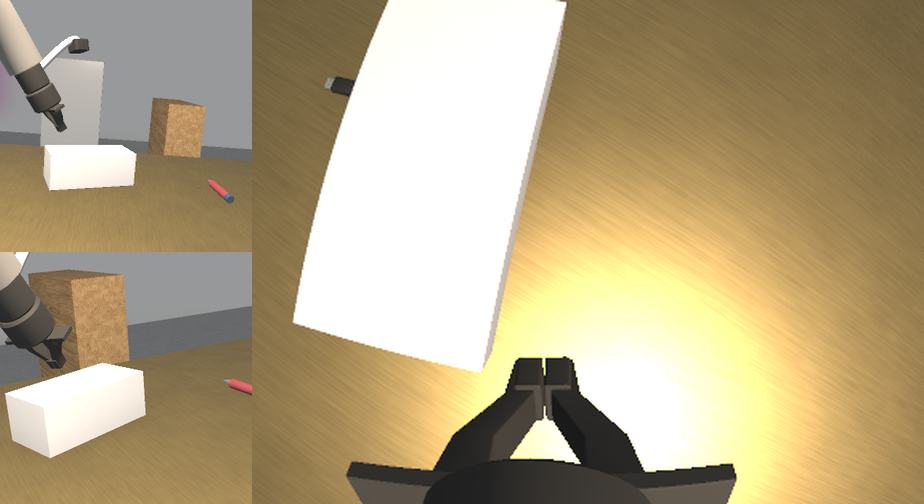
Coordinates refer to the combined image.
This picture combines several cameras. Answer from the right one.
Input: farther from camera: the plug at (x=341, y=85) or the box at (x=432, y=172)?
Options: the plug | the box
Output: the plug
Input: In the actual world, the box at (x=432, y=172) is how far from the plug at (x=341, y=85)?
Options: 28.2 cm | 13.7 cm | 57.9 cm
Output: 13.7 cm
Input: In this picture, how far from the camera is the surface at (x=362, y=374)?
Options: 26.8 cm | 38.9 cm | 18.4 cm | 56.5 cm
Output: 26.8 cm
